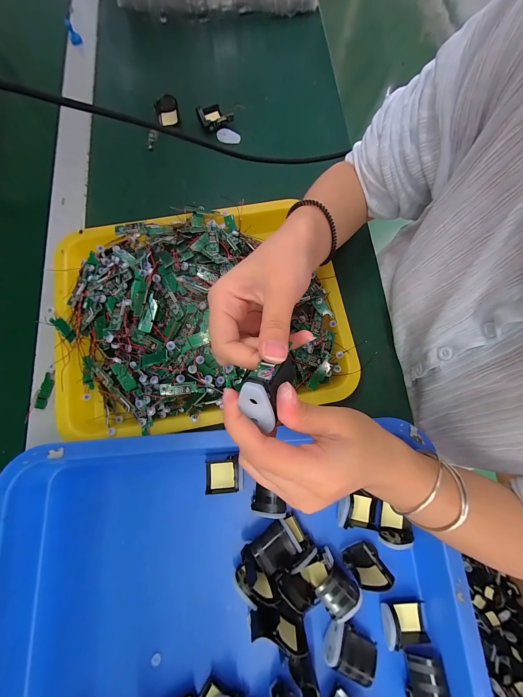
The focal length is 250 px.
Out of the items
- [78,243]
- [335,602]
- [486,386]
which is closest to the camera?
[486,386]

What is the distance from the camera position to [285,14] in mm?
469

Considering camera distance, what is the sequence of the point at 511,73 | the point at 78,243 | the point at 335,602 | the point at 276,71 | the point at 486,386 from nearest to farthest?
the point at 511,73
the point at 486,386
the point at 335,602
the point at 78,243
the point at 276,71

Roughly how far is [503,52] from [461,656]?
47.3cm

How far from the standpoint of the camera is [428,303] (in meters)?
0.238

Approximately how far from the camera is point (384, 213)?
0.283 metres

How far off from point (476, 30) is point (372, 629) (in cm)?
48.2

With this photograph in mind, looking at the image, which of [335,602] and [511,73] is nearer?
[511,73]

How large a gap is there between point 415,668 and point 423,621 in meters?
0.036

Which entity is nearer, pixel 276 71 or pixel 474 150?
pixel 474 150

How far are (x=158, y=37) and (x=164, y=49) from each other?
30 mm

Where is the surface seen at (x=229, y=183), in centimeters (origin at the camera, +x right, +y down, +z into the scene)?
(-5.7, -29.0, 44.7)

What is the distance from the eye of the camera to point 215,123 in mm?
391

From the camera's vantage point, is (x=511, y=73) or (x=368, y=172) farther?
(x=368, y=172)

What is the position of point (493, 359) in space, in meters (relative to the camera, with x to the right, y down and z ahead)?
(0.178, 0.009, 0.196)

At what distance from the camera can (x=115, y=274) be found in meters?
0.272

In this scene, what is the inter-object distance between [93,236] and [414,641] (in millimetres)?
554

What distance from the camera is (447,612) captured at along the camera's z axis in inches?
9.98

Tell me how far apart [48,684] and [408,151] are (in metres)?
0.562

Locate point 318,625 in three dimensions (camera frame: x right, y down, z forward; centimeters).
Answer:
(5.8, 28.2, 25.9)

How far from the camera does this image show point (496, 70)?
158mm

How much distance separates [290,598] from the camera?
9.66 inches

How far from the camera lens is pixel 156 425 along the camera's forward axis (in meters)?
0.268
